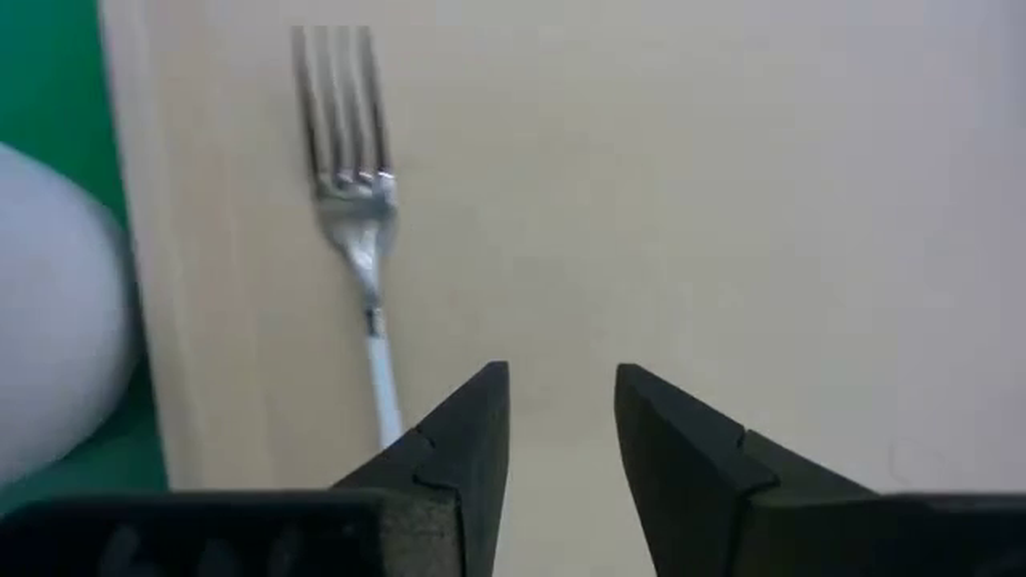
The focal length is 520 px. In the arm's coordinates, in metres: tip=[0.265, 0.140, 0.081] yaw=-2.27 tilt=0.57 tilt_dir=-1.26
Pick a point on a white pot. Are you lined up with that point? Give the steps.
White pot: at (48, 343)
Spot straight below the gripper: (463, 374)
Gap right in the image ≈ -0.119 m
Gap up in the image ≈ 0.010 m
Image right, in the arm's axes = (cos(yaw), sin(yaw)) = (cos(-2.27), sin(-2.27)) = (-0.644, -0.765)
Image up, in the arm's axes = (-sin(yaw), cos(yaw)) = (0.765, -0.644)
Move = gap right × image right + gap up × image up = -0.119 × (-0.644, -0.765) + 0.010 × (0.765, -0.644) = (0.084, 0.085) m
Target = tip + move = (0.265, 0.140) + (0.084, 0.085) = (0.349, 0.225) m
Distance to move = √(0.084² + 0.085²) = 0.120 m
Lined up (within 0.02 m)? 0.120 ≥ 0.02, so no
